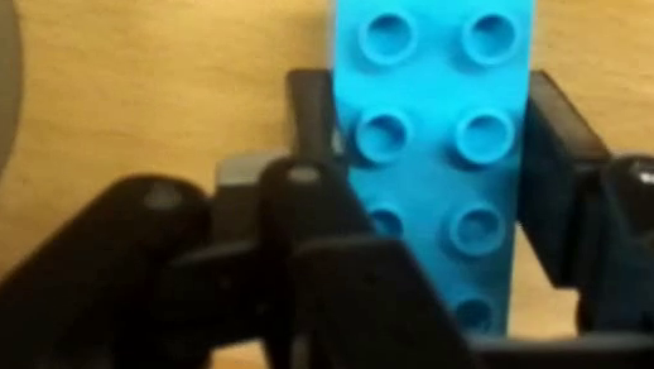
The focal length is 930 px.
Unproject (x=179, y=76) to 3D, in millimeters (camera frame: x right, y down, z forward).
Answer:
(-31, -22, 190)

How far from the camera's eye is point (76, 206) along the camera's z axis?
0.654ft

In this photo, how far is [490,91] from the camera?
6.23 inches

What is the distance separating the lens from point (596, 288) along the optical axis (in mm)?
136

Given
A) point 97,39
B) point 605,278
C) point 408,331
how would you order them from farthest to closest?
1. point 97,39
2. point 605,278
3. point 408,331

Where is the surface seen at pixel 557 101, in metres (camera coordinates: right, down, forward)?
(0.039, -0.014, 0.159)

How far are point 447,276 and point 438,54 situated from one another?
3.9 cm

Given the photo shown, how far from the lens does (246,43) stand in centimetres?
18.8

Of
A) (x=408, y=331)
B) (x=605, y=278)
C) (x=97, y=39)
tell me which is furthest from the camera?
(x=97, y=39)

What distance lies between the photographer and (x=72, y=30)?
0.609 feet

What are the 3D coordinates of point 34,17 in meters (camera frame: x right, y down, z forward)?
(-0.060, -0.034, 0.184)

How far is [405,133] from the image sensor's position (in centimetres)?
15.8

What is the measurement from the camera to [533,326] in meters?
0.211

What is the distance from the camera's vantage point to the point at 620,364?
0.320ft

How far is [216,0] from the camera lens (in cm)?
18.5

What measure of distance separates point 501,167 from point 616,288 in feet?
0.140

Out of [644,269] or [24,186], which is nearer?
[644,269]

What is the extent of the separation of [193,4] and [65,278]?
3.73 inches

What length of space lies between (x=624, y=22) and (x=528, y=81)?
0.145ft

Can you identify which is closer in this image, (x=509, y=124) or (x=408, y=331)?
(x=408, y=331)
